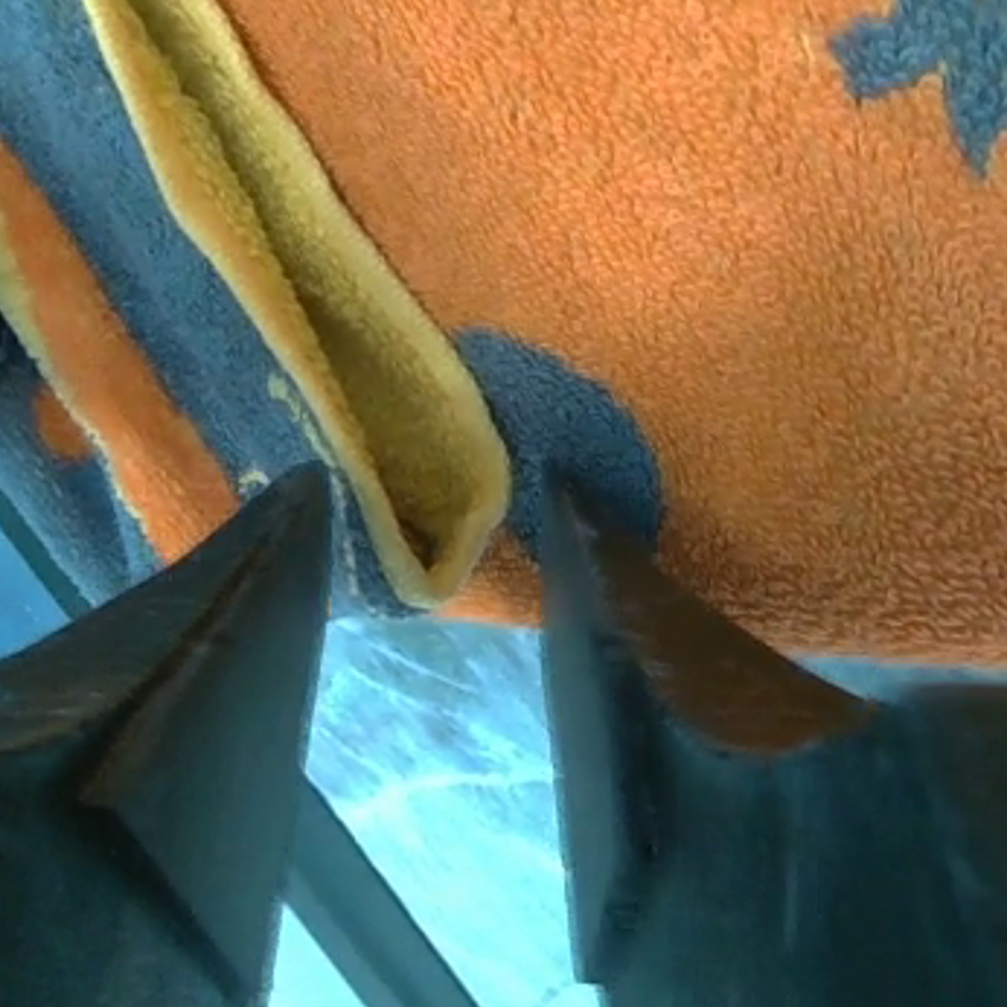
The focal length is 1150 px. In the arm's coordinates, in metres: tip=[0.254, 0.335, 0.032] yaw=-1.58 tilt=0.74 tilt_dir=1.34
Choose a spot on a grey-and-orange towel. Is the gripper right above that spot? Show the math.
Grey-and-orange towel: at (787, 100)
Going straight down, the gripper lands at: (436, 486)
Offset right in the image ≈ 0.032 m
Offset up in the image ≈ 0.064 m
Image right, in the arm's axes = (cos(yaw), sin(yaw)) = (cos(-1.58), sin(-1.58)) = (-0.009, -1.000)
Image up, in the arm's axes = (-sin(yaw), cos(yaw)) = (1.000, -0.009)
Move = offset right × image right + offset up × image up = 0.032 × (-0.009, -1.000) + 0.064 × (1.000, -0.009) = (0.064, -0.033) m
Target = tip + move = (0.254, 0.335) + (0.064, -0.033) = (0.318, 0.302) m
Length of the move = √(0.064² + (-0.033)²) = 0.072 m
Lined up (within 0.02 m)? 0.072 ≥ 0.02, so no
